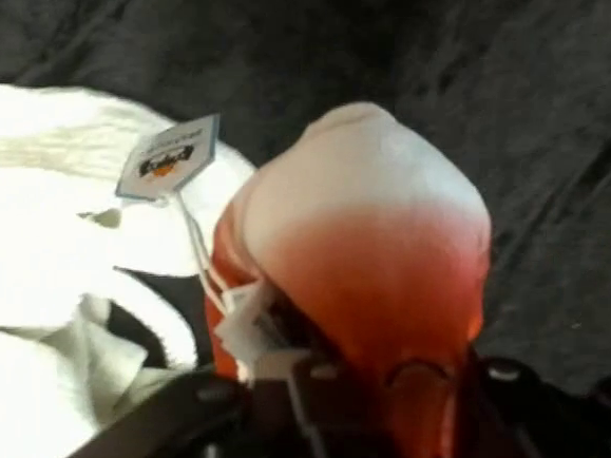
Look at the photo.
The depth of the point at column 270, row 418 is one hundred nineteen millimetres.
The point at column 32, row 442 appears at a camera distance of three hundred seven millimetres.
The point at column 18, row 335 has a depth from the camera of three hundred four millimetres.
